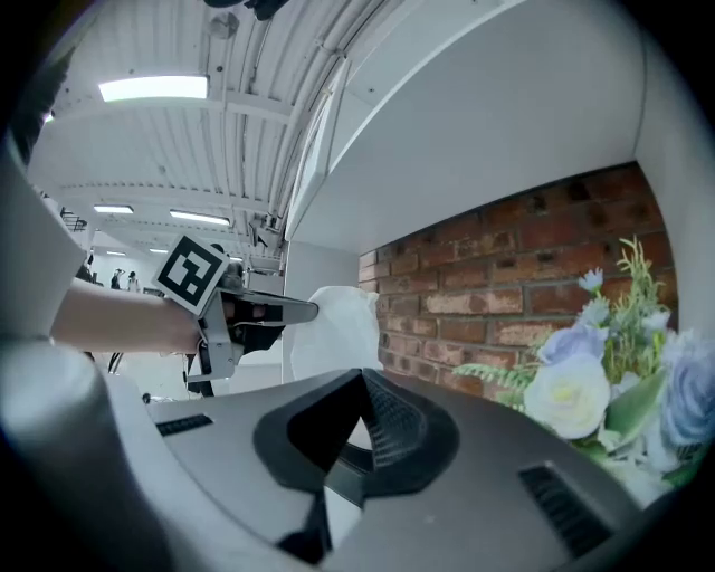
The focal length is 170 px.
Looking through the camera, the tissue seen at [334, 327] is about 22.3 centimetres away.
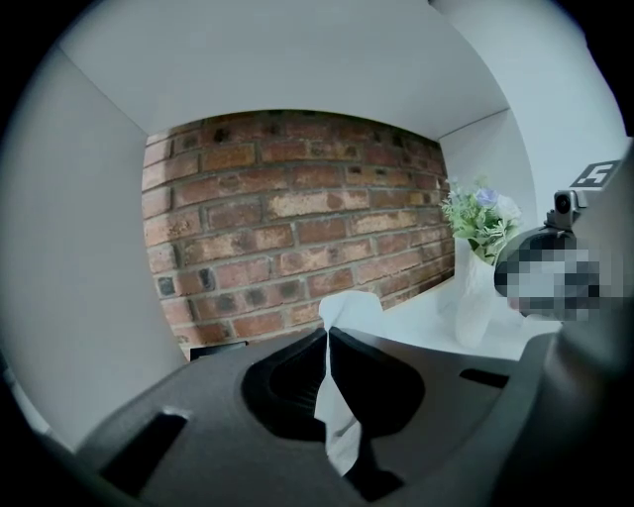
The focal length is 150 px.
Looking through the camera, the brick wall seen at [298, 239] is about 29.4 centimetres away.
